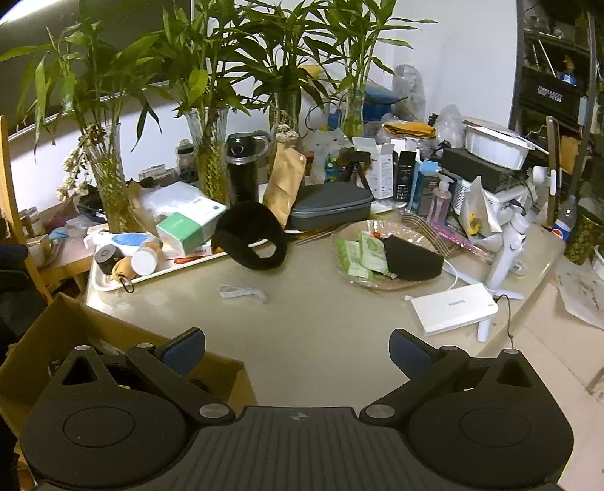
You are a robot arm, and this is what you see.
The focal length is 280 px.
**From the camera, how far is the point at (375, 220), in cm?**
67.2 cm.

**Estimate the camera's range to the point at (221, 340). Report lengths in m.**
0.431 m.

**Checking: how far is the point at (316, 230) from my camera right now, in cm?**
67.5 cm.

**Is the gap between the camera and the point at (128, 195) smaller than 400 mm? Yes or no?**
No.

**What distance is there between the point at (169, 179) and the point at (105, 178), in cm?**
43.3 cm.

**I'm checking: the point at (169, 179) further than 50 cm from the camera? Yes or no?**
Yes.

